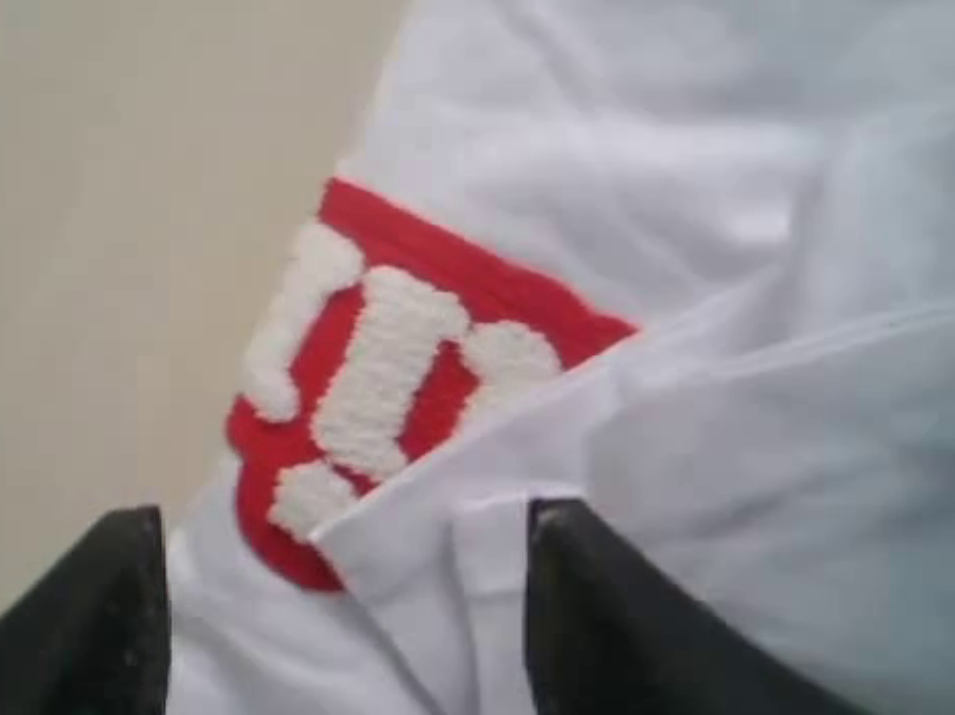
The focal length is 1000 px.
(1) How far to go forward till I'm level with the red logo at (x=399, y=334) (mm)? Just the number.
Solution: 102
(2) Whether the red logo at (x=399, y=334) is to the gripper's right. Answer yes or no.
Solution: yes
